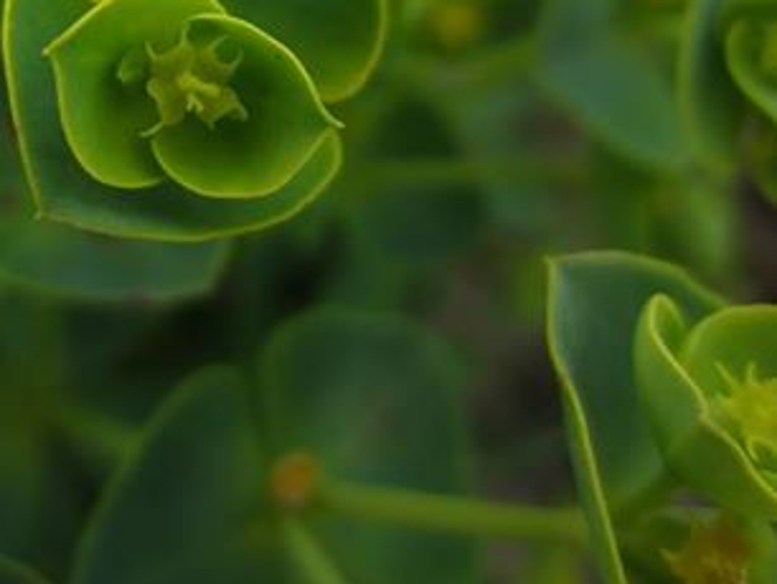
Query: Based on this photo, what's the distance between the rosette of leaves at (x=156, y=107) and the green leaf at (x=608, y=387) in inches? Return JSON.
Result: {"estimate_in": 1.0}
